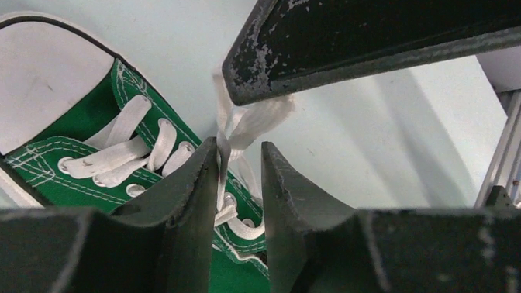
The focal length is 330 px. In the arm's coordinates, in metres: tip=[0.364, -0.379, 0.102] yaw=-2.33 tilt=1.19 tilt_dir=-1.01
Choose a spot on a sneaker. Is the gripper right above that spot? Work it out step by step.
Sneaker: at (79, 135)
Spot straight below the gripper: (167, 162)
Error right in the picture ≈ -0.060 m
Error up in the picture ≈ 0.008 m
Picture right, in the arm's axes = (cos(yaw), sin(yaw)) = (cos(-2.33), sin(-2.33)) = (-0.688, -0.725)
Picture up, in the arm's axes = (-sin(yaw), cos(yaw)) = (0.725, -0.688)
Move = error right × picture right + error up × picture up = -0.060 × (-0.688, -0.725) + 0.008 × (0.725, -0.688) = (0.047, 0.038) m
Goal = tip + move = (0.364, -0.379) + (0.047, 0.038) = (0.411, -0.341) m
Distance to move = √(0.047² + 0.038²) = 0.060 m
Lined up (within 0.02 m)? 0.060 ≥ 0.02, so no
